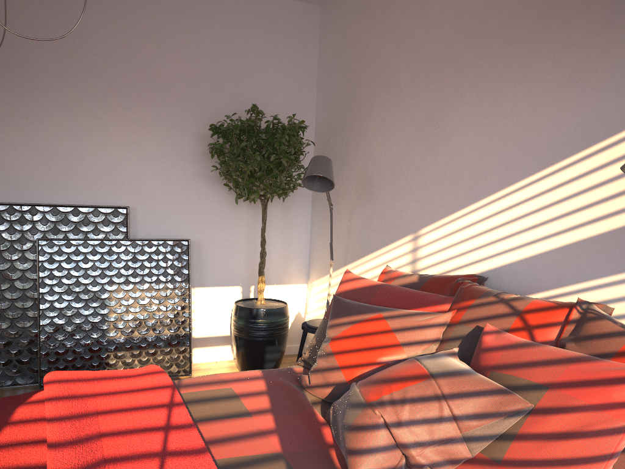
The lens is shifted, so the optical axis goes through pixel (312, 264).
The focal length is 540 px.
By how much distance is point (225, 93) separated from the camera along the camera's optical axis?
4.18 metres

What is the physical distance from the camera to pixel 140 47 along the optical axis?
152 inches

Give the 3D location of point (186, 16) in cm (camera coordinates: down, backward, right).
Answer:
(-182, -398, -93)

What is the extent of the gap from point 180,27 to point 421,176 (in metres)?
2.16

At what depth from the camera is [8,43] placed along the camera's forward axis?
11.6 feet

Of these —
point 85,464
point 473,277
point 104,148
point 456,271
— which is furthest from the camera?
point 104,148

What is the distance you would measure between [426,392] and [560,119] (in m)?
1.39

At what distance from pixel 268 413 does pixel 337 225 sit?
2.29 meters

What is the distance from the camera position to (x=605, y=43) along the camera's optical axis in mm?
2140

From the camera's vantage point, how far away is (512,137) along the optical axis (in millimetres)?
2581

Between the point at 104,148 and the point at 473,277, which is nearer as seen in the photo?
the point at 473,277

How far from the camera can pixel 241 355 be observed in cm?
403

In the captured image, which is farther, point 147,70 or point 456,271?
point 147,70

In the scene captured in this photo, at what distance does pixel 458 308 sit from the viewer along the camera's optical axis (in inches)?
96.0

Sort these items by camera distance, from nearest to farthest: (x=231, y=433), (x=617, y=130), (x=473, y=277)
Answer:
(x=231, y=433)
(x=617, y=130)
(x=473, y=277)

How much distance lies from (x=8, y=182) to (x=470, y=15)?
10.1 feet

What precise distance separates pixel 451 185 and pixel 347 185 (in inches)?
46.5

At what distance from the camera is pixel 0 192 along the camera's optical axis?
3621mm

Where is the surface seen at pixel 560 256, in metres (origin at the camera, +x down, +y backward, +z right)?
(-0.03, -2.34, 1.08)

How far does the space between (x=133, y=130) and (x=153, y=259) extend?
95cm

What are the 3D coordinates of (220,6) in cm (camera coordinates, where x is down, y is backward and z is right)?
(-194, -407, -69)

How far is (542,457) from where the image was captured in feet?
4.96

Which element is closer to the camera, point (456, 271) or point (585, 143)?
point (585, 143)
